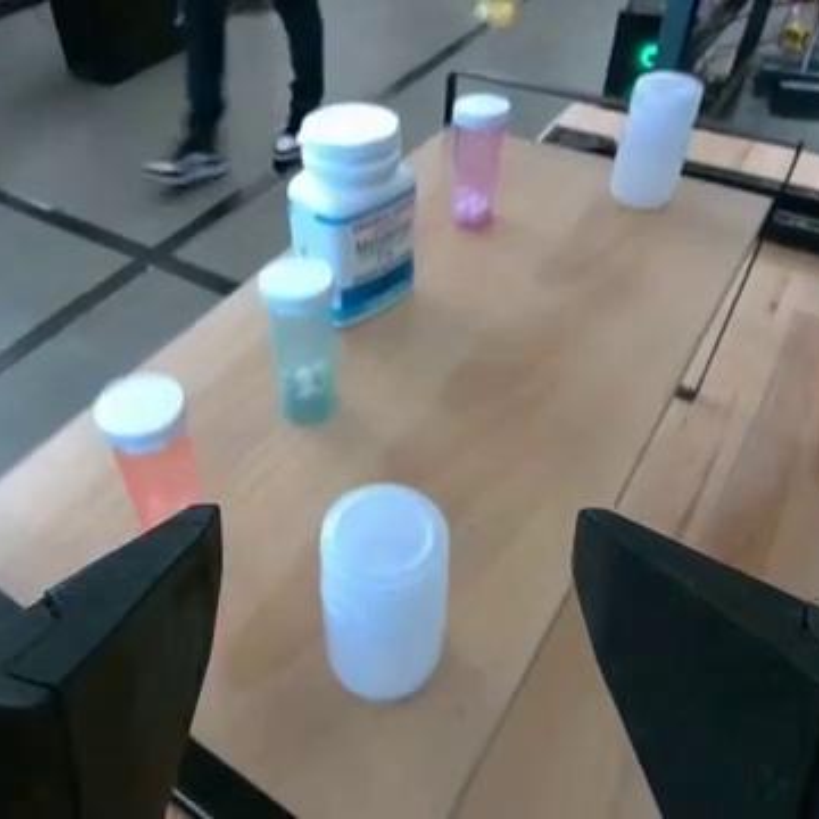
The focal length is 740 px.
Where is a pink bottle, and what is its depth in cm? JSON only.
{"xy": [481, 110], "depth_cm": 35.0}
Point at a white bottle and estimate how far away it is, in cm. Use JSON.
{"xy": [353, 189], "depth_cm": 29.1}
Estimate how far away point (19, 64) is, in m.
3.315
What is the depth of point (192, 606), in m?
0.089
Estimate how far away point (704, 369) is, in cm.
51.2
